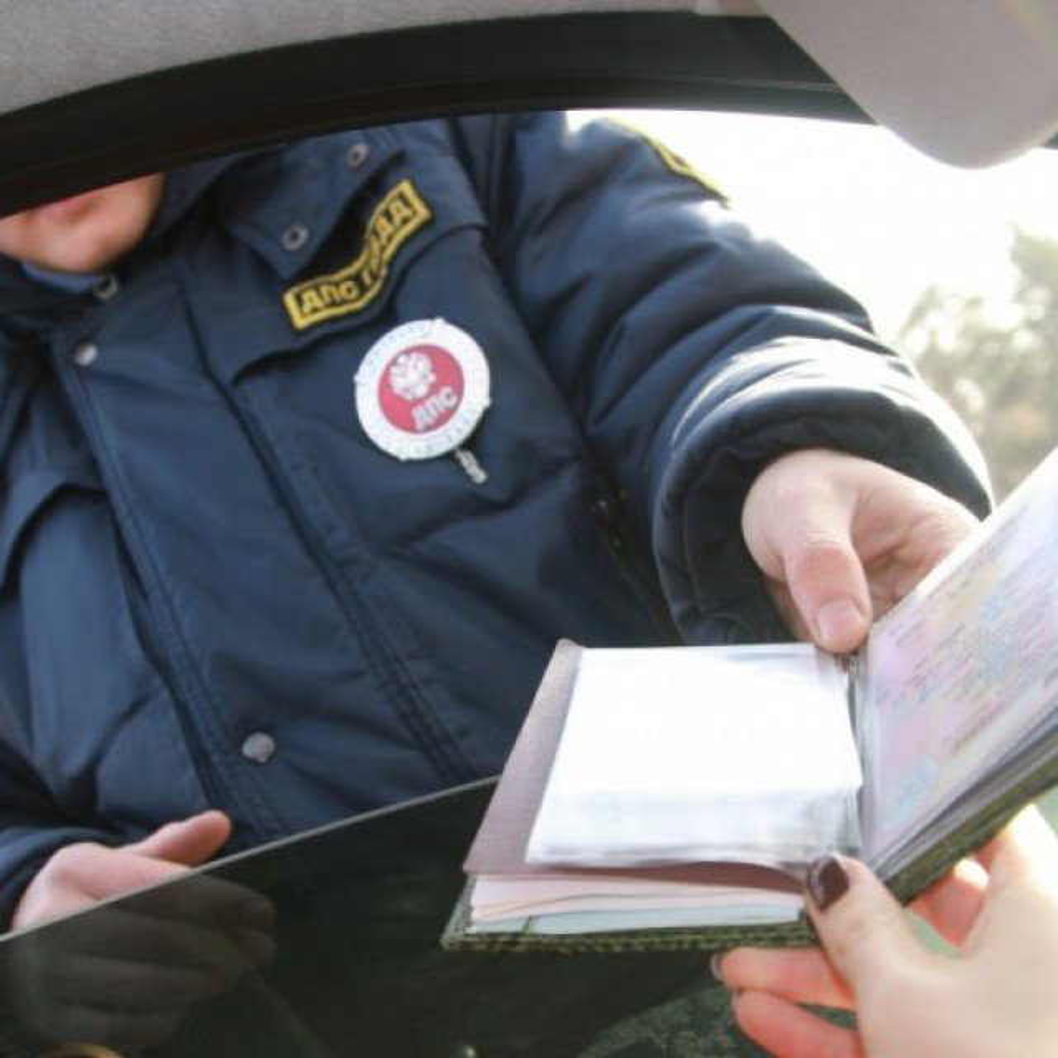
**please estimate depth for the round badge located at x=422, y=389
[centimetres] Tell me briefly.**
Around 119.9 cm.

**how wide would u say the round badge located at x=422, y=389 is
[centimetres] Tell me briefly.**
Approximately 7.2 cm.

